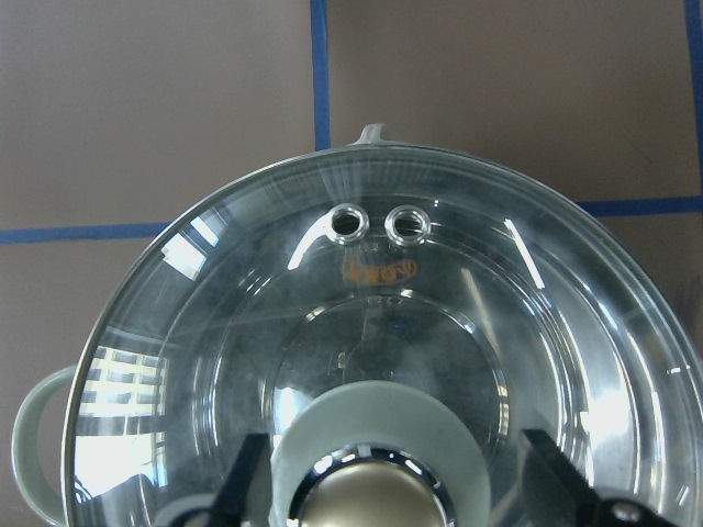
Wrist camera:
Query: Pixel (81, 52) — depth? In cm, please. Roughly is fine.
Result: 35 cm.
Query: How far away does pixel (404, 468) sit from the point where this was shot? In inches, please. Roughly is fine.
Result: 5 in.
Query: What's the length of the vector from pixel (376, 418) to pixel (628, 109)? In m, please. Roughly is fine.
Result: 0.28 m.
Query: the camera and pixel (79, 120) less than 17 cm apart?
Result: No.
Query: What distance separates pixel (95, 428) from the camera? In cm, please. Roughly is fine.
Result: 20 cm.
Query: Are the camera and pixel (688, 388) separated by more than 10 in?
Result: No.
